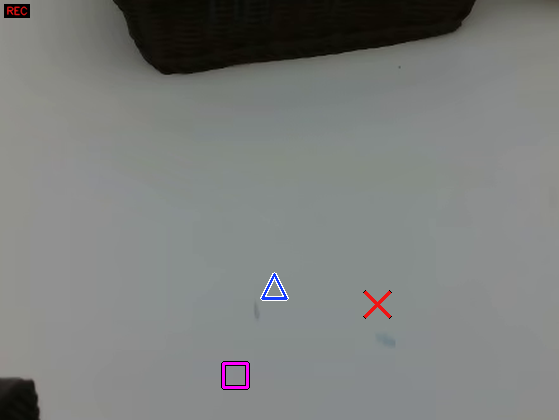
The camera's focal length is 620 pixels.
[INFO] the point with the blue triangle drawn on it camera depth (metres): 0.38
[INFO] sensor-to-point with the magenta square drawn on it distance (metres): 0.35
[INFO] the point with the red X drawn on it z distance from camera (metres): 0.38
